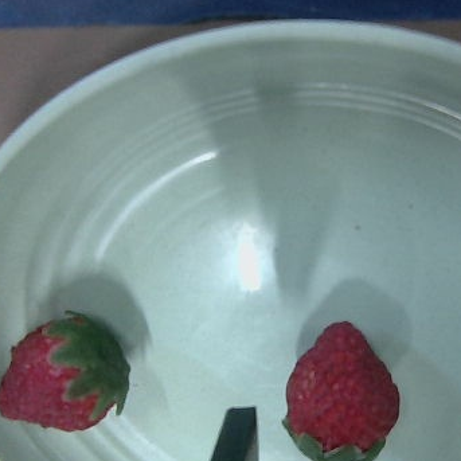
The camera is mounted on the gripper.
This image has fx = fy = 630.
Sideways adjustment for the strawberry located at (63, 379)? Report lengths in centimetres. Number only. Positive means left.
7.7

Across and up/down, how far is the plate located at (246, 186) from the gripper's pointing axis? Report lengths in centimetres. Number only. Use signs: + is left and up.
2.9, 6.2

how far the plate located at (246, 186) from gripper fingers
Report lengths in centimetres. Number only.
6.9

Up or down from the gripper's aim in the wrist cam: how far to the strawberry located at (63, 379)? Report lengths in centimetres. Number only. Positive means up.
1.4

